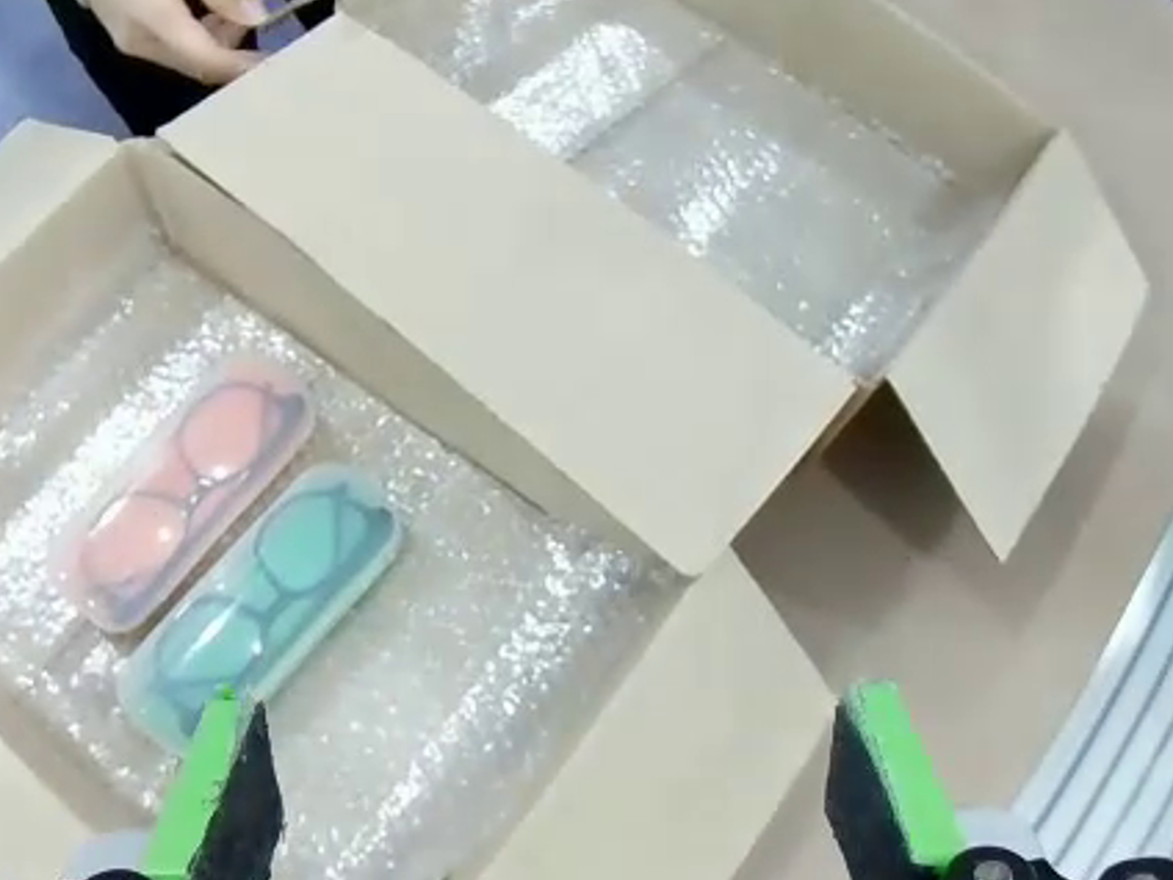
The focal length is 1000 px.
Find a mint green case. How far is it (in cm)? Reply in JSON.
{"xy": [261, 604], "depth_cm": 45.0}
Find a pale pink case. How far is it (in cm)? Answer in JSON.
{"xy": [189, 502], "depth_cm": 50.6}
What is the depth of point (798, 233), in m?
0.59
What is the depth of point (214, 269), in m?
0.56
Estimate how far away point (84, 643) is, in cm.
47.3
